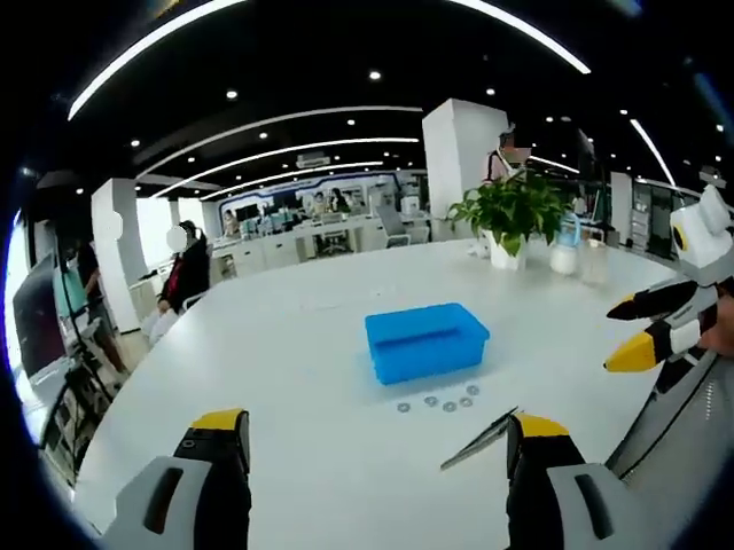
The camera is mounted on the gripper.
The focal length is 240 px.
Q: Which lies at a shorter distance from the camera: the blue container located at 427,340 or the spot at pixel 473,194? Use a full sentence.
A: In this photo, of the blue container located at 427,340 and the spot at pixel 473,194, the one closer to the camera is the blue container located at 427,340.
Q: Between the blue container located at 427,340 and the spot at pixel 397,458, what's the distance? Use a full sentence.
A: The spot at pixel 397,458 lies at a distance from the blue container located at 427,340 of about 0.23 metres.
Q: The spot at pixel 283,259 — depth? Use a full sentence.
A: The distance from the camera to the spot at pixel 283,259 is 2.60 metres.
